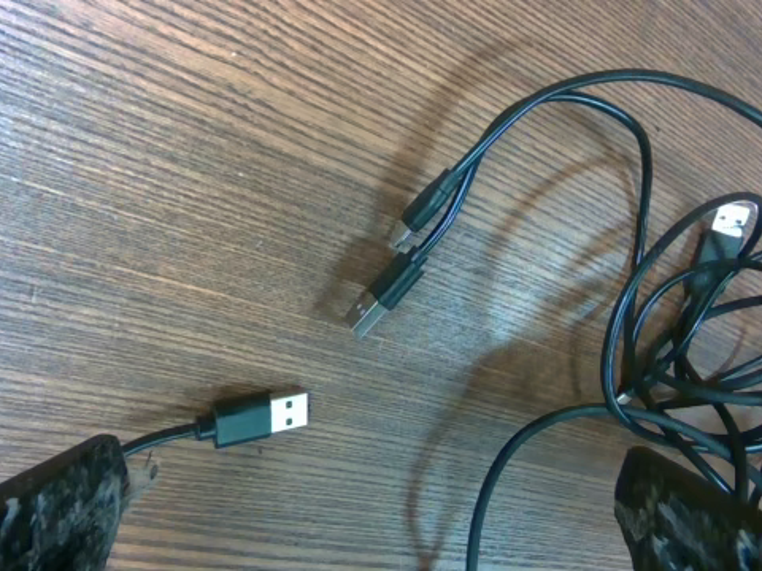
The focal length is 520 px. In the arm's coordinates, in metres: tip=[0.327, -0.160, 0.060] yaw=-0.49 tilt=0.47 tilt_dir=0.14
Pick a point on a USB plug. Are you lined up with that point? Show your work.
USB plug: pixel (261, 416)
Going straight down, the gripper lands at: (286, 353)
Gap right in the image ≈ -0.009 m
Gap up in the image ≈ -0.017 m
Image right, in the arm's axes = (cos(yaw), sin(yaw)) = (cos(-0.49), sin(-0.49)) = (0.882, -0.471)
Image up, in the arm's axes = (-sin(yaw), cos(yaw)) = (0.471, 0.882)
Move = gap right · image right + gap up · image up = -0.009 · (0.882, -0.471) + (-0.017) · (0.471, 0.882) = (-0.016, -0.011) m
Goal = tip + move = (0.327, -0.160) + (-0.016, -0.011) = (0.311, -0.171) m
Length of the move = √((-0.016)² + (-0.011)²) = 0.019 m
Lined up (within 0.02 m)? 0.019 < 0.02, so yes
